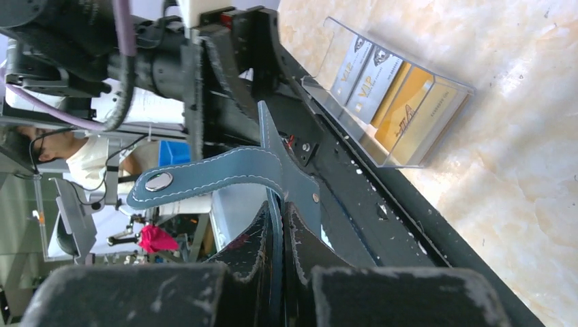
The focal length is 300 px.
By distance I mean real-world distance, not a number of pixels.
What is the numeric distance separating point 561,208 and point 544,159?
0.037m

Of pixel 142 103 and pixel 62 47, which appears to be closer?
pixel 62 47

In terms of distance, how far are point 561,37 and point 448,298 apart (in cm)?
27.9

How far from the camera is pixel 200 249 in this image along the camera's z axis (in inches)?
142.25

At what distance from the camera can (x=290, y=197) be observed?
15.1cm

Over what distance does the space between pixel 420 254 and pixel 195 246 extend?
3588mm

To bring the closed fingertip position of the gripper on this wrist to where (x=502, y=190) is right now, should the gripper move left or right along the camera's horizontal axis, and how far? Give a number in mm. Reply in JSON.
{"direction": "right", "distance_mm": 180}

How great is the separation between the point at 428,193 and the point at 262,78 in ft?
0.660

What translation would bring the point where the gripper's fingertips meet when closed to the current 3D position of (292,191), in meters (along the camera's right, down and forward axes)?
(0.005, -0.007, 0.006)

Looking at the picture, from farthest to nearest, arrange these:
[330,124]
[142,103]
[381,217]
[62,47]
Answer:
[142,103] > [330,124] > [381,217] > [62,47]

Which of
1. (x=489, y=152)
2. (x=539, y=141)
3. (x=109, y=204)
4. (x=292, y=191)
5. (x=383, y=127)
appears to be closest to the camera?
(x=292, y=191)

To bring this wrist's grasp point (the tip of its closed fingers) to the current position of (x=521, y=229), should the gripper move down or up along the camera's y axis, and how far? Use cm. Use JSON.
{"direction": "down", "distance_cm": 2.9}

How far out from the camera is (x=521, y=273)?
22.6cm

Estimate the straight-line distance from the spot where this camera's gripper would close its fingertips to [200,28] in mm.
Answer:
120

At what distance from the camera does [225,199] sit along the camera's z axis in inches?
34.57

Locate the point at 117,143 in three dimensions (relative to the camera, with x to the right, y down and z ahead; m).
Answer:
(-0.445, -0.057, 0.758)

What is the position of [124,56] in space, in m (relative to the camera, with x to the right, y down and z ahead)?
(-0.115, -0.076, 0.204)

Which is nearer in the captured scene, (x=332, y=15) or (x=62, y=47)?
(x=62, y=47)

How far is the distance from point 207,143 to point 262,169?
0.358 ft

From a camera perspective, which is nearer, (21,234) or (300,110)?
(300,110)

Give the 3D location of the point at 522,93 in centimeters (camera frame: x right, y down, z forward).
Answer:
(18.6, -5.7, 23.2)

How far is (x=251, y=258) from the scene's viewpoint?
78mm

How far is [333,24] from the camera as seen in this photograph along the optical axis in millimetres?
462

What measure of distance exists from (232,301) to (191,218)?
3.546 meters

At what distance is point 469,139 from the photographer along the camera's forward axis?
0.875 ft

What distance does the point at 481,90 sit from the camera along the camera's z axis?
0.260 meters

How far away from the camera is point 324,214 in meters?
0.444
